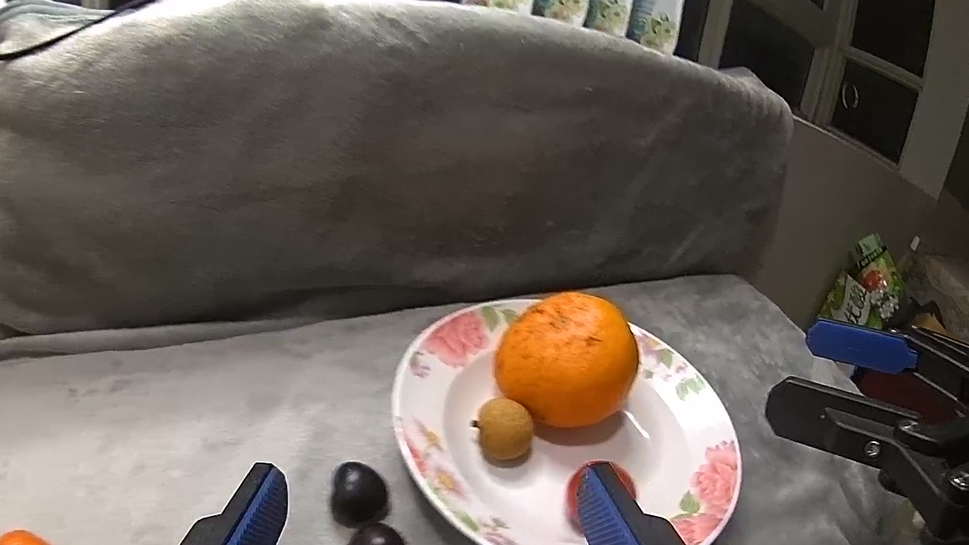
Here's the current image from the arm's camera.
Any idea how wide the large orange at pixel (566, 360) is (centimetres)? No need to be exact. To grasp the large orange at pixel (566, 360), the gripper must open about 7 centimetres.
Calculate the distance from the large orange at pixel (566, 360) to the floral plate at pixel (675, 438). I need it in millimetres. The large orange at pixel (566, 360) and the floral plate at pixel (675, 438) sit about 86 millimetres from each other.
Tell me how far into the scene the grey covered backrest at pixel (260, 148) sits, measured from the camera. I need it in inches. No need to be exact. From the lens, the grey covered backrest at pixel (260, 148) is about 9 inches away.
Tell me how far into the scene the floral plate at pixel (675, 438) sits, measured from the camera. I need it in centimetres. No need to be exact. Relative to the camera, the floral plate at pixel (675, 438) sits at a depth of 24 centimetres.
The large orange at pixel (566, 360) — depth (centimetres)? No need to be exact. Along the camera's viewing axis, the large orange at pixel (566, 360) is 21 centimetres out.
